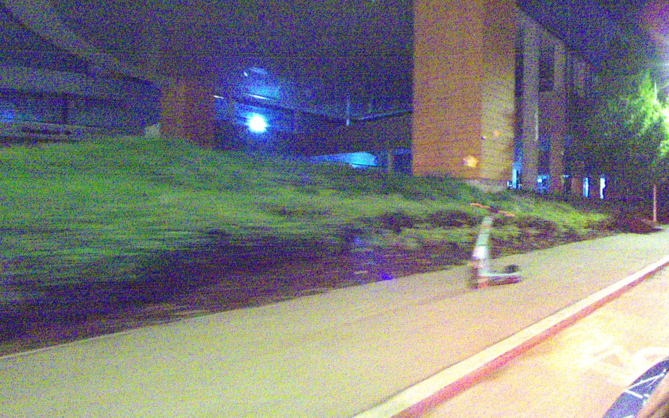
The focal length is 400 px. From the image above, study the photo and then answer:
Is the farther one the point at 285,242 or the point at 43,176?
the point at 285,242

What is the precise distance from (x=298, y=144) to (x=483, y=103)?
32.6m

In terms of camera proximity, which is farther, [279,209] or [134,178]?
[279,209]

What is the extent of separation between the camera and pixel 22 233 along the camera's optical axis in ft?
11.4

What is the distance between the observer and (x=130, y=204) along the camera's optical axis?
4776 millimetres

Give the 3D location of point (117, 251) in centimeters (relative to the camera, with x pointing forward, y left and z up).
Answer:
(400, 220, -41)

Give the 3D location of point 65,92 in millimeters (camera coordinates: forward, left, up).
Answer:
(40282, 28023, 11639)

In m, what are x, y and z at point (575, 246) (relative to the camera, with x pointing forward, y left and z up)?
(11.45, -6.53, -0.97)

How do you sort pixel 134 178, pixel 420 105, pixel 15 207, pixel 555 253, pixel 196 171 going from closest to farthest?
pixel 15 207 < pixel 134 178 < pixel 196 171 < pixel 555 253 < pixel 420 105

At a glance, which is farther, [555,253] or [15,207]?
[555,253]

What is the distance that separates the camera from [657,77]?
2435 centimetres

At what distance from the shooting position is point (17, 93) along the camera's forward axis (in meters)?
43.9

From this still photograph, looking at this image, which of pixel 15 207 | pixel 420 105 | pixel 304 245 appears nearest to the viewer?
pixel 15 207

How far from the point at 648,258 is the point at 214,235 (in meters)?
10.1

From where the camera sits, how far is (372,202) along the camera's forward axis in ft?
30.7

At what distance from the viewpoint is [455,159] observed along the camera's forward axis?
17.0 m

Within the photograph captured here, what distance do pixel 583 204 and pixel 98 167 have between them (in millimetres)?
19866

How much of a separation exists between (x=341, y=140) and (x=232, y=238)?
37.4 metres

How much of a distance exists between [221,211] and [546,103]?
28.3 meters

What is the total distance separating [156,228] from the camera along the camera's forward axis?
4.48 meters

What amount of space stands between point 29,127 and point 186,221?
45.7 meters

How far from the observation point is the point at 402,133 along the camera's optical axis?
36.3 meters

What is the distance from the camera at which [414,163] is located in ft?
60.4
